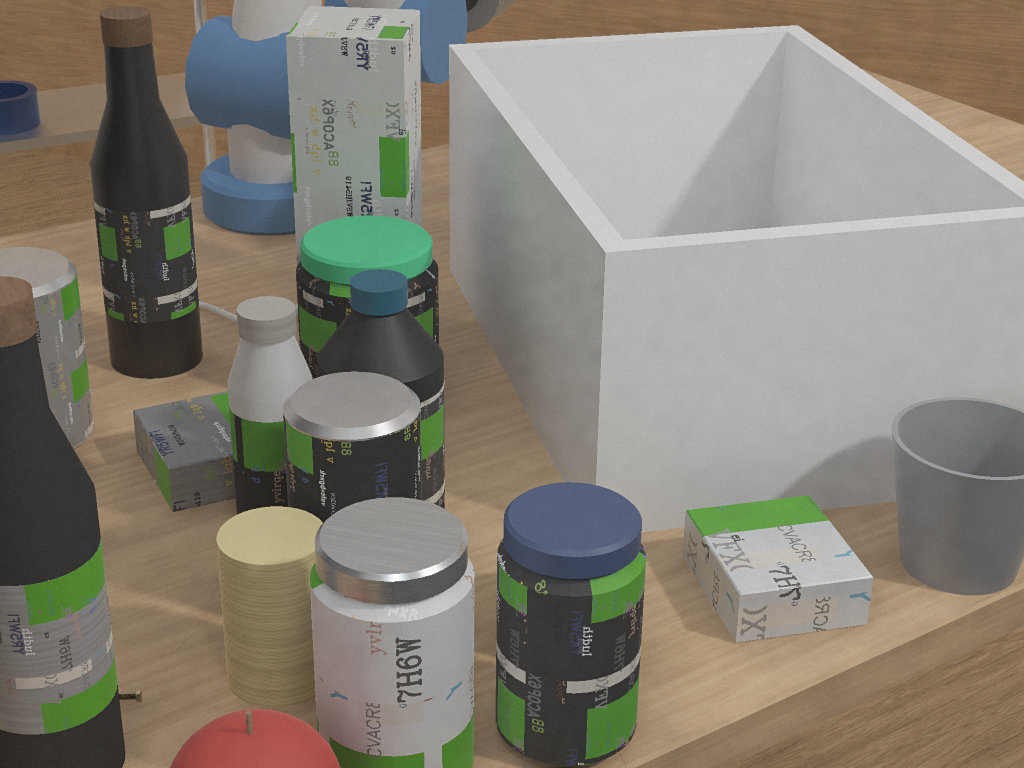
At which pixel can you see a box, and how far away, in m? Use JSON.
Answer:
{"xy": [776, 568], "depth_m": 0.857}

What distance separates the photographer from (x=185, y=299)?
1088mm

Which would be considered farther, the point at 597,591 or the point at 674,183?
the point at 674,183

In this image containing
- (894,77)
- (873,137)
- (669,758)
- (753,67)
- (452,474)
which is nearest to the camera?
(669,758)

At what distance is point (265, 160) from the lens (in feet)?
4.293

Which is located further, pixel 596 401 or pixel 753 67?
pixel 753 67

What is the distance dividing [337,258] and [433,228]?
330 mm

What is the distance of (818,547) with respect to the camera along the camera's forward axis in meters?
0.875

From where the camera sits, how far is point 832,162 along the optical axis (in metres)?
1.173

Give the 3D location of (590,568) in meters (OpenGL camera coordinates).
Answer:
(0.033, -0.077, -0.713)

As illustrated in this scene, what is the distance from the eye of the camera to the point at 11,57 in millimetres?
4134

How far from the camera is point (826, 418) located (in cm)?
93.7

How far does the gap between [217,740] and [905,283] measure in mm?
447

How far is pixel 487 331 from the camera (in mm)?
1154

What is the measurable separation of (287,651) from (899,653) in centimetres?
30.7

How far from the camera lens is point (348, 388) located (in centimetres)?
82.5

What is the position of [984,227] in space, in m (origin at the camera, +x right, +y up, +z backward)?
(0.251, 0.083, -0.905)

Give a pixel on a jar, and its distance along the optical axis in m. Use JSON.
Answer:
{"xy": [569, 623], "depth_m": 0.722}

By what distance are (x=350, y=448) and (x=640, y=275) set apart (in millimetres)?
182
